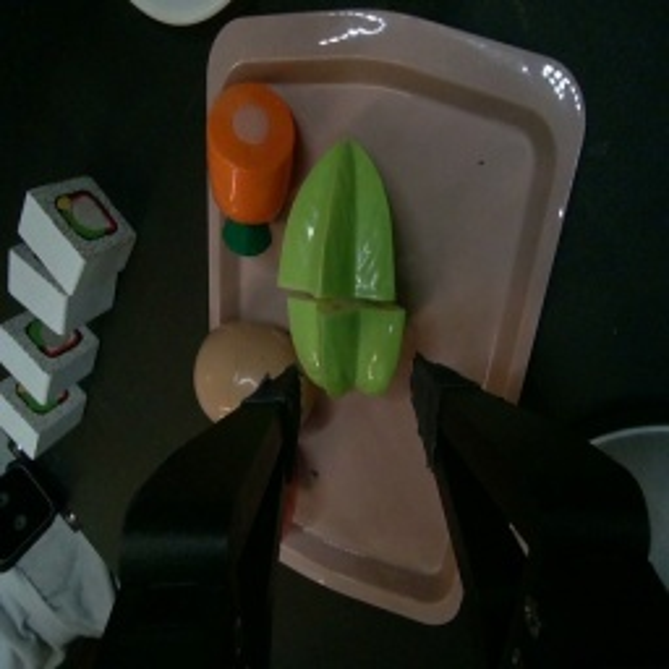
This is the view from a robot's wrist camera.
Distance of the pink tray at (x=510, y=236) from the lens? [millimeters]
161
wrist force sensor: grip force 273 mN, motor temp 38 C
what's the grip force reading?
The grip force is 273 mN.
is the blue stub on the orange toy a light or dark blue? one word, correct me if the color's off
Green
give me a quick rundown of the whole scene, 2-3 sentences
A pinkish tray on a dark surface holds an orange toy carrot, a green ridged toy split crosswise and a round tan object. White sushi-like blocks sit to the left of the tray, with parts of pale round dishes at the top and right edges. Two black gripper fingers reach in from the bottom.
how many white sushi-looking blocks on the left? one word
Four
